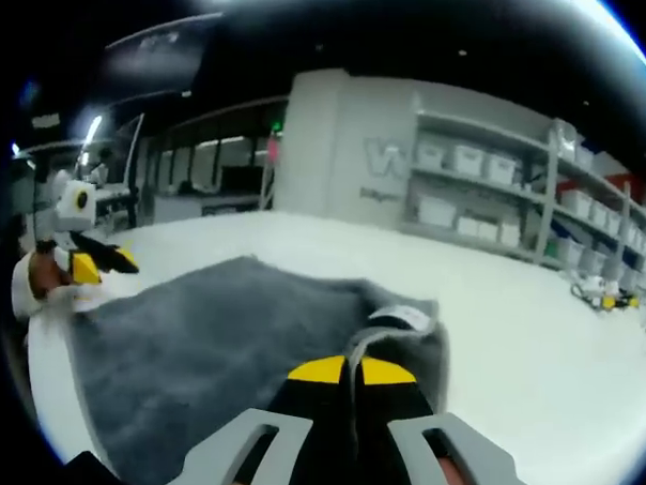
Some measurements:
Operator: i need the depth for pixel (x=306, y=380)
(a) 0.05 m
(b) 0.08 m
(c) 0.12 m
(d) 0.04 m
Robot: b
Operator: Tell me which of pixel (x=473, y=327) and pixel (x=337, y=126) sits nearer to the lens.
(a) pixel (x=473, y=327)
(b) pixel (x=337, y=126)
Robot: a
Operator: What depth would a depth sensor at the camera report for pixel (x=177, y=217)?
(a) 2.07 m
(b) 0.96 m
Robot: a
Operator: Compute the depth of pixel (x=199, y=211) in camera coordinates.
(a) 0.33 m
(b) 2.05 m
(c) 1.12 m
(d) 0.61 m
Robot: b
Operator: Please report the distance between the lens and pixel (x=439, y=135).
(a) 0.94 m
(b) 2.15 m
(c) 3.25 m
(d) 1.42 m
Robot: b
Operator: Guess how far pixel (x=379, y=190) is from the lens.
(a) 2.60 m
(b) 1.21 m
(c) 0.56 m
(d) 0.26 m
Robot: a
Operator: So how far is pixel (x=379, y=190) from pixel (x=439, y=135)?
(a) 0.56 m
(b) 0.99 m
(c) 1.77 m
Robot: b
